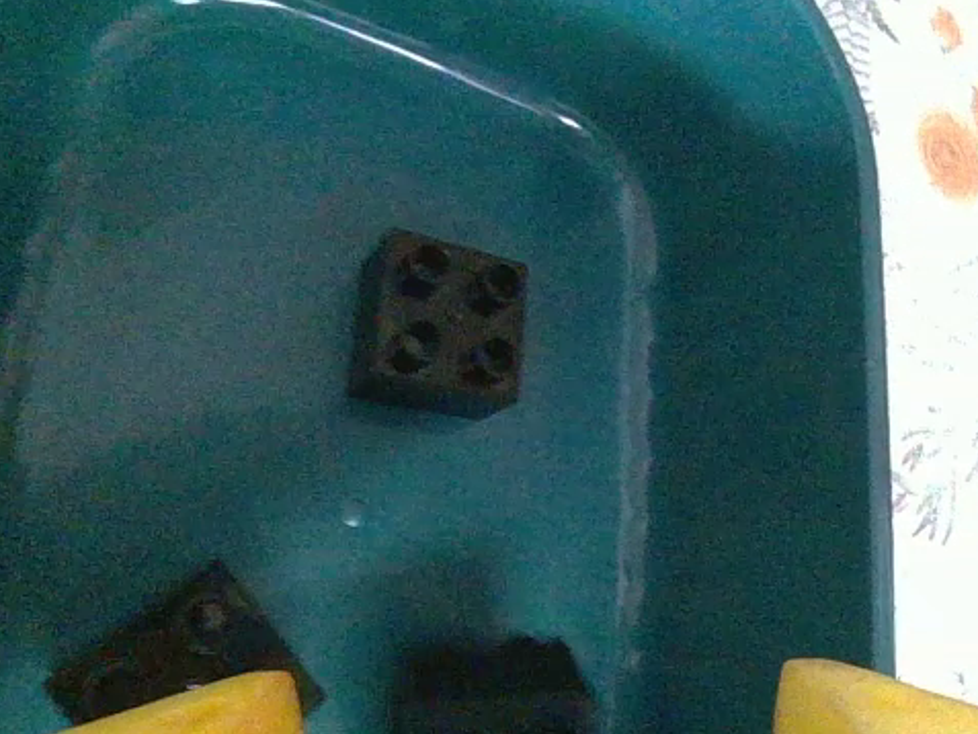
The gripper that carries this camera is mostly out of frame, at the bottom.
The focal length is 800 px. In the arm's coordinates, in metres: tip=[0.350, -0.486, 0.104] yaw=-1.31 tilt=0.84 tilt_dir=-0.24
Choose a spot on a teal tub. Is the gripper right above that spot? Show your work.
Teal tub: at (763, 333)
Going straight down, the gripper lands at: (358, 677)
Error right in the picture ≈ 0.075 m
Error up in the picture ≈ 0.070 m
Picture right, in the arm's axes = (cos(yaw), sin(yaw)) = (cos(-1.31), sin(-1.31)) = (0.258, -0.966)
Picture up, in the arm's axes = (-sin(yaw), cos(yaw)) = (0.966, 0.258)
Move = error right × picture right + error up × picture up = 0.075 × (0.258, -0.966) + 0.070 × (0.966, 0.258) = (0.087, -0.054) m
New position = tip + move = (0.350, -0.486) + (0.087, -0.054) = (0.437, -0.540) m
Distance to move = √(0.087² + (-0.054)²) = 0.102 m
Lined up (within 0.02 m)? 0.102 ≥ 0.02, so no
